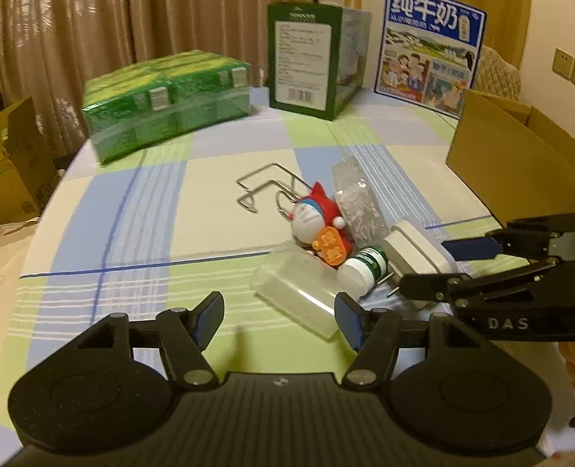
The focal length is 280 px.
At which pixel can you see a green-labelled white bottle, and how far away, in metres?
[362,268], 0.210 metres

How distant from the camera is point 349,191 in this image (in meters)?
0.212

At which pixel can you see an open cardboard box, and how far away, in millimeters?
(504, 141), 253 millimeters

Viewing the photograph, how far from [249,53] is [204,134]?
1040 millimetres

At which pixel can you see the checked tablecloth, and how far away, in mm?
[138, 223], 270 mm

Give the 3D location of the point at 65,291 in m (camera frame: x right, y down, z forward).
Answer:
(-0.215, 0.057, 0.204)

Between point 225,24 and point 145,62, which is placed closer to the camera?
point 145,62

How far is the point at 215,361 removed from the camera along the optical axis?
180mm

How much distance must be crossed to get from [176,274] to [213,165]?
0.170 meters

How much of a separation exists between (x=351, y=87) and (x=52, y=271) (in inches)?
22.52

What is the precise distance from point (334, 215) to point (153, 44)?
1.290 m

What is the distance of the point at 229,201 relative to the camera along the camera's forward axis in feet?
0.979

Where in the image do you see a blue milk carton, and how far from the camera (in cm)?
(433, 48), 44.2 cm

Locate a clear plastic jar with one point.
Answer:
(295, 291)

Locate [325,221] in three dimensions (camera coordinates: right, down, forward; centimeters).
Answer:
(3.1, -1.0, 22.7)

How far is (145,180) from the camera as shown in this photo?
0.321 metres

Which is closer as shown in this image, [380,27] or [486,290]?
[486,290]

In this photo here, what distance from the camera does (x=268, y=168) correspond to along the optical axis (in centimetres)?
34.3

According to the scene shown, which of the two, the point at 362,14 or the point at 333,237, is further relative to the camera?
the point at 362,14

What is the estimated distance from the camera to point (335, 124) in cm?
44.2

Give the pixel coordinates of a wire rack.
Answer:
(265,186)

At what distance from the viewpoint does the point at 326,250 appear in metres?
0.225

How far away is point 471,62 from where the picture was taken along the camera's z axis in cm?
41.9
